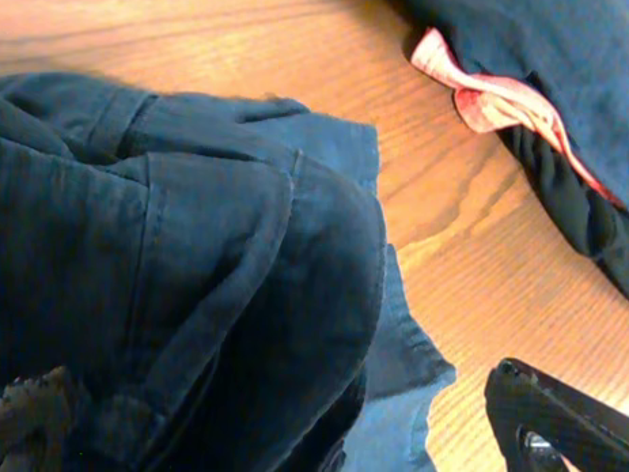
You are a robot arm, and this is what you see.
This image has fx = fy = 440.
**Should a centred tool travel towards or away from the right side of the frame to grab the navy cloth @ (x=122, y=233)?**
away from

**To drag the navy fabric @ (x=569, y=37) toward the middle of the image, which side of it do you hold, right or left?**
left

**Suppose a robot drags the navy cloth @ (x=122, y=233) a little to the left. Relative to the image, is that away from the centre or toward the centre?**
away from the centre

